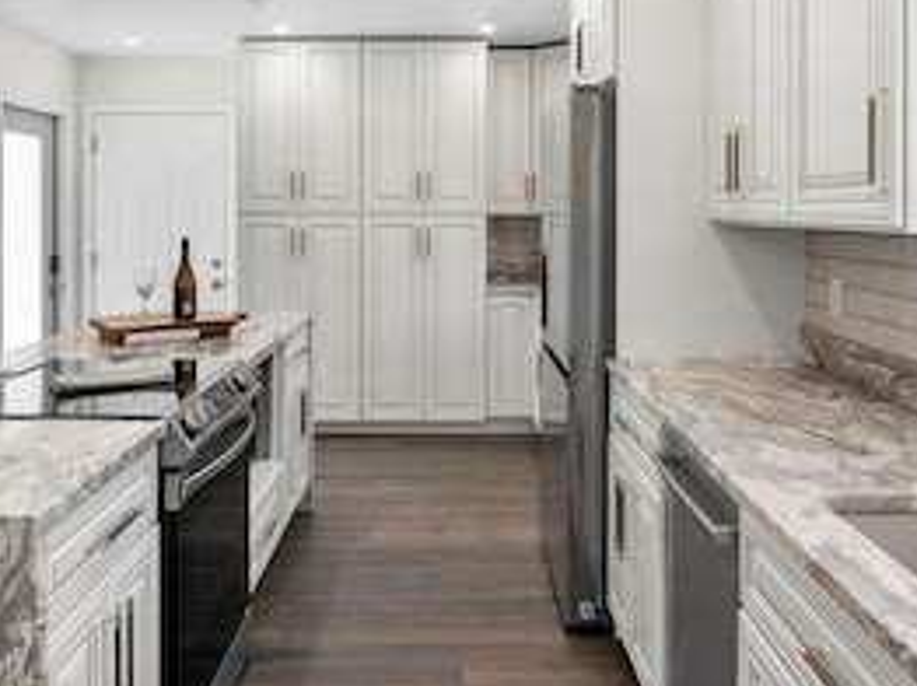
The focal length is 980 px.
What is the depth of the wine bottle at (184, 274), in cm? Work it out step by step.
Edge pixels: (185, 237), (185, 323)
Actual size ≈ 33.0 cm
Size in pixels = 323 - 237 = 86 px
Distance from the camera = focal length × actual size / size in pixels = 980 × 33.0 / 86 = 376.0 cm
